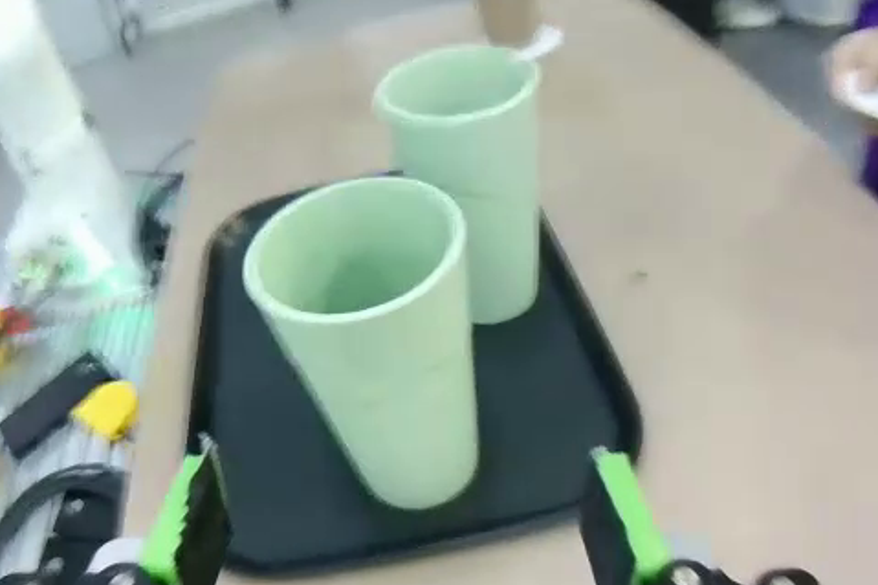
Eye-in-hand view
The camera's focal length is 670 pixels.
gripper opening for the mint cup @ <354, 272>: 8 centimetres
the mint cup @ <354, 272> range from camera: 31 centimetres
